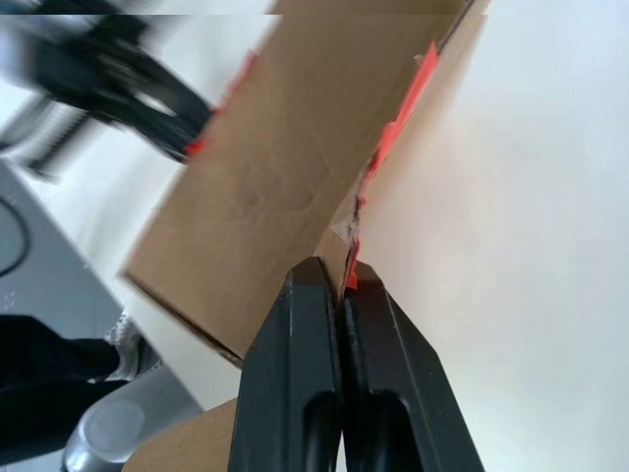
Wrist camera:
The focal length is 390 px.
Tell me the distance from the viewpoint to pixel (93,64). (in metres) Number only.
0.162
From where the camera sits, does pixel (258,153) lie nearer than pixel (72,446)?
Yes
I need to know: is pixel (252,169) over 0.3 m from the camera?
No
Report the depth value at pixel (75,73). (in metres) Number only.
0.159
